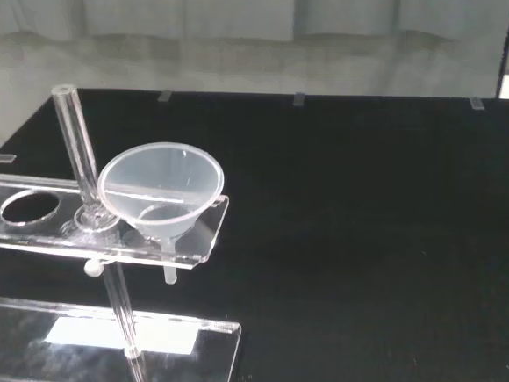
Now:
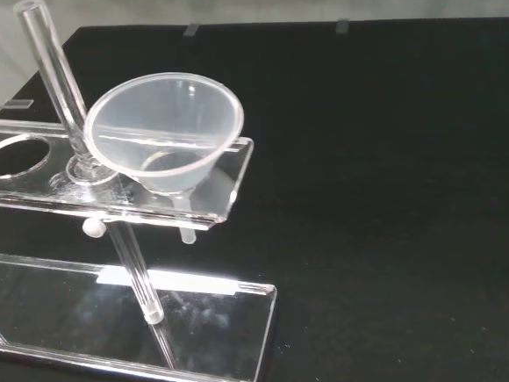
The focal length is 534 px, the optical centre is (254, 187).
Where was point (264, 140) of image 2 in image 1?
[231, 198]
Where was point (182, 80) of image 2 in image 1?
[176, 149]
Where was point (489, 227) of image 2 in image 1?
[421, 276]
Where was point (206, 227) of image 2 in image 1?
[191, 266]
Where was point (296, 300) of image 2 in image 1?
[258, 337]
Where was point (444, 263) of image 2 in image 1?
[384, 306]
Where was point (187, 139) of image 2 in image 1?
[176, 196]
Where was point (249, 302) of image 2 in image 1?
[218, 339]
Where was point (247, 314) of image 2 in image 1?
[216, 350]
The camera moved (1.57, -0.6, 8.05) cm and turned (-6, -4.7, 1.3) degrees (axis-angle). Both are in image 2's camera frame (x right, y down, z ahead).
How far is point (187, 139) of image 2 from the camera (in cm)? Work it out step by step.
Same point in image 1: (176, 196)
Lens distortion: small
Corrected for the turn = (176, 196) rotated by (6, 4.7, -1.3) degrees = (220, 141)
Parallax in x = 220 - 187 = 33 px
Pixels from centre = 220 - 254 = -34 px
Depth = (focal length * move right - pixels from centre * move ahead) / parallax = (534 * 1.57 - (-34) * 8.05) / 33 = (838.38 - (-273.7)) / 33 = 1112.08 / 33 = 33.7 cm
